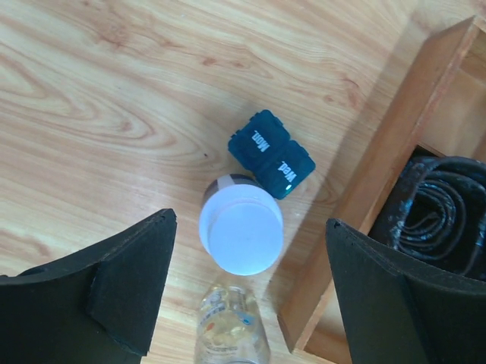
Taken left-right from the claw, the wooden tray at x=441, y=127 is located 15.9 cm to the right.
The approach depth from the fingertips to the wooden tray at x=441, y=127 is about 11.5 cm.
